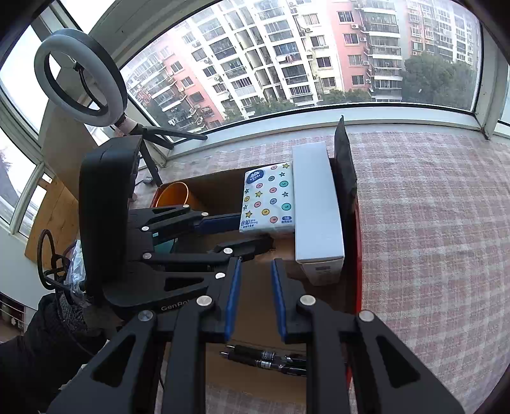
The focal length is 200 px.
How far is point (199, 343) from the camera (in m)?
0.056
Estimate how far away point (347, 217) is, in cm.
16.1
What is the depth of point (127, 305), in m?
0.082
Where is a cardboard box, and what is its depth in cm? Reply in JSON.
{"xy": [319, 240], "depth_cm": 13.5}
